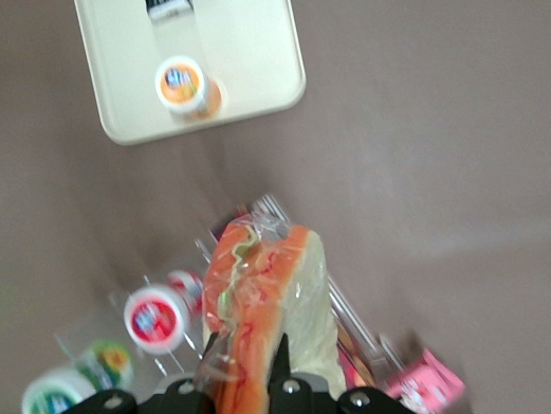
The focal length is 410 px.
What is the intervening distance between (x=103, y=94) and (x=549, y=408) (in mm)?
689

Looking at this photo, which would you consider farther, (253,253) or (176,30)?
(176,30)

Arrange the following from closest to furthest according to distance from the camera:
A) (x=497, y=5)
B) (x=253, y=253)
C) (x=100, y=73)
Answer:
1. (x=253, y=253)
2. (x=497, y=5)
3. (x=100, y=73)

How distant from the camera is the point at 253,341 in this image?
131 millimetres

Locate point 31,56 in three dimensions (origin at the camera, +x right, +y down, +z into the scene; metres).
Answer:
(-0.323, -0.199, 0.539)

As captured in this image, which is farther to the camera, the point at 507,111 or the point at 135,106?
the point at 135,106

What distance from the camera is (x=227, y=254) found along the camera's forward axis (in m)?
0.18

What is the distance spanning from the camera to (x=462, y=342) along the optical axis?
50.2 cm

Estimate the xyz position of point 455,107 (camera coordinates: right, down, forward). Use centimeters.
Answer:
(21.5, -11.9, 48.4)

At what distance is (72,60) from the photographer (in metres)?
0.53

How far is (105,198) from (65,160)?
0.246 feet

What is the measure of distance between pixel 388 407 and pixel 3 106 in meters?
0.63

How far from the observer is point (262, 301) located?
0.478 ft

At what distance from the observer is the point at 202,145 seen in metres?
0.52

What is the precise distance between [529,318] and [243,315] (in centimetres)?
48.6

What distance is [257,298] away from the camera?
0.482 ft

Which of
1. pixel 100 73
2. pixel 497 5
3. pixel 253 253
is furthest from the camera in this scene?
pixel 100 73

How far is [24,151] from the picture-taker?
0.55 meters

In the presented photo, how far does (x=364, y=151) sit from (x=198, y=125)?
0.688 ft

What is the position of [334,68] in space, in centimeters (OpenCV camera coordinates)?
(7.2, -16.8, 49.7)

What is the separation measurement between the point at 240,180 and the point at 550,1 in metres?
0.42

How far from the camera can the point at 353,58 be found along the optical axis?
49.4 centimetres

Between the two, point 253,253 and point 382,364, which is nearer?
point 253,253
